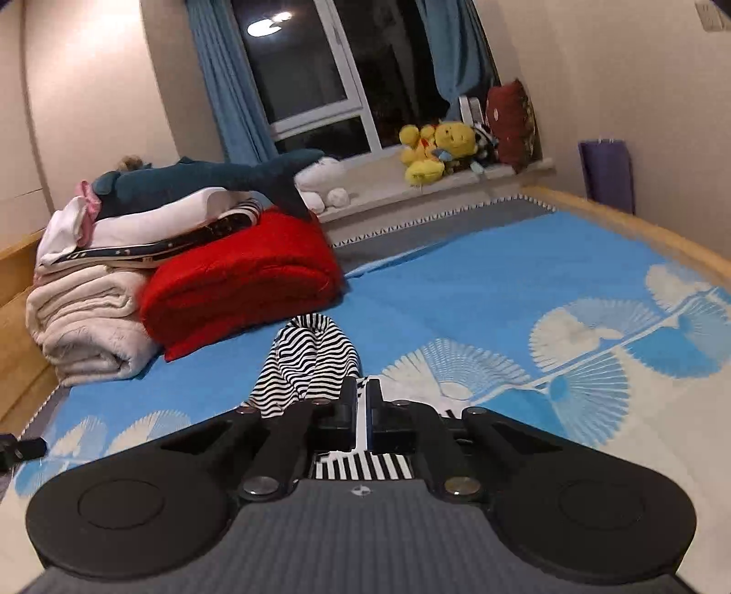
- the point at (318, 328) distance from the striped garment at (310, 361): 104 mm.
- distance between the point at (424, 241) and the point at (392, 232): 218 mm.
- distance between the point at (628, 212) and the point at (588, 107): 469 mm.
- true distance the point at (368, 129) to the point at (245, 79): 845 mm.
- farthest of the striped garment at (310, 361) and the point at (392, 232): The point at (392, 232).
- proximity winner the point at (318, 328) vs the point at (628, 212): The point at (318, 328).
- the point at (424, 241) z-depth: 1122 mm.
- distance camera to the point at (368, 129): 1976 mm.
